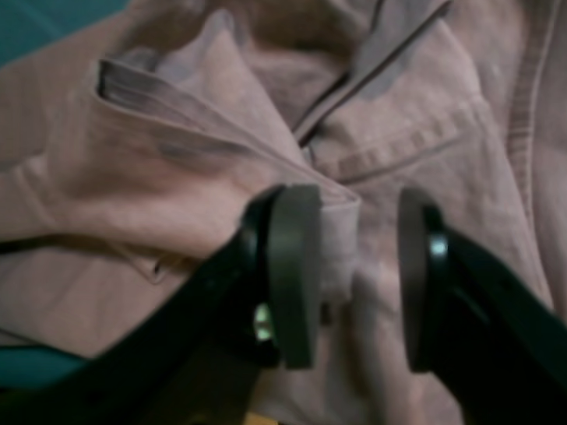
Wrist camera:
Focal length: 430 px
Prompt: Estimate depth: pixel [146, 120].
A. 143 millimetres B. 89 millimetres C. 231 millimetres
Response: A.

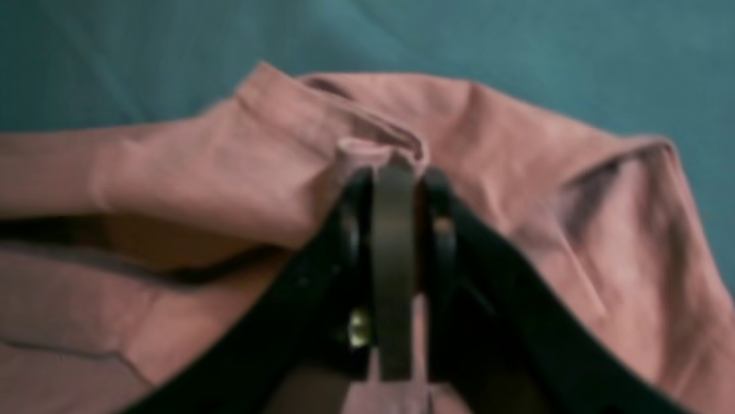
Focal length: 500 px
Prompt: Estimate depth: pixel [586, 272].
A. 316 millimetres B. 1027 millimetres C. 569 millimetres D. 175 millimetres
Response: D.

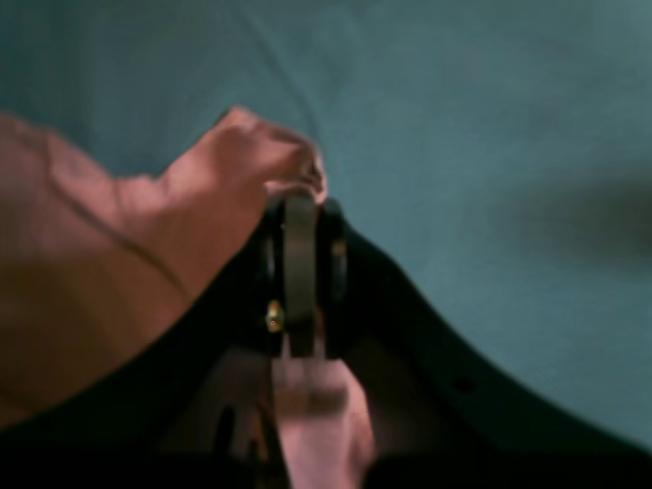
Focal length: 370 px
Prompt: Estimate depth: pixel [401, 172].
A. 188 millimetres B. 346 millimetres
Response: A.

